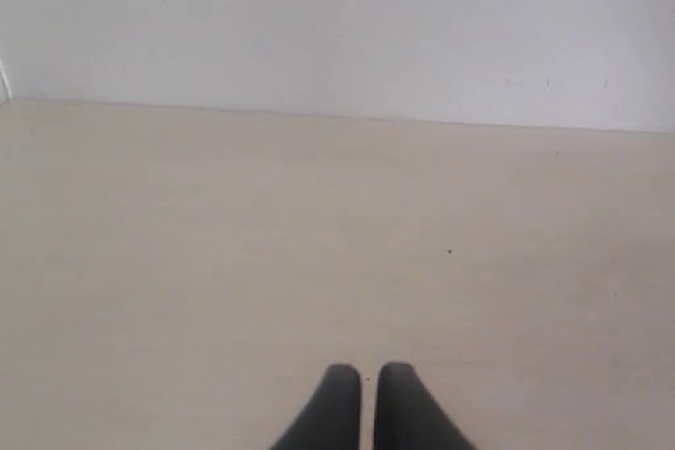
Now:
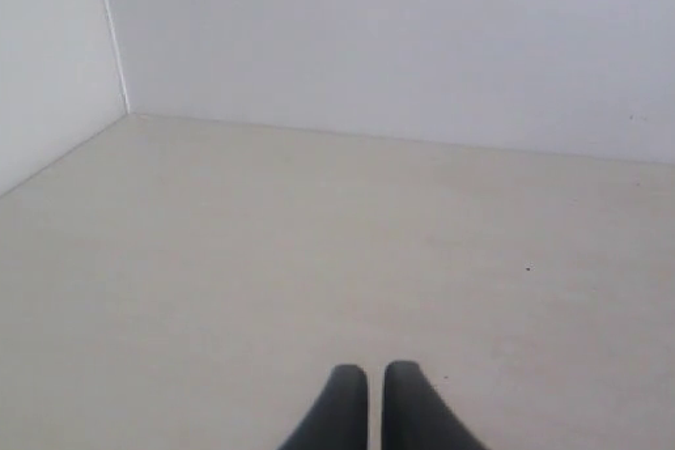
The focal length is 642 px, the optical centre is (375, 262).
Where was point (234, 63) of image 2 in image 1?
[124, 34]
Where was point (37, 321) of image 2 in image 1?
out of view
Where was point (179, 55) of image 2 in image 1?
[60, 30]
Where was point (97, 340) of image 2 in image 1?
out of view
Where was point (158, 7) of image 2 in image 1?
out of view
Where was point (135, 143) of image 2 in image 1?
[22, 133]
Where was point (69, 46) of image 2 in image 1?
out of view
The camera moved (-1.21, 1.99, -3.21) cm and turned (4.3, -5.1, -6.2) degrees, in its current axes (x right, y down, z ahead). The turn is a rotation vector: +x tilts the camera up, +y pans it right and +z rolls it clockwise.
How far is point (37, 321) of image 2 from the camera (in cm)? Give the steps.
Match in image 1: out of view, so can't triangulate
Depth by eye ≈ 43.5 cm
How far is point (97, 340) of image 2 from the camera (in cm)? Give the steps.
Match in image 1: out of view, so can't triangulate
Depth by eye ≈ 41.9 cm
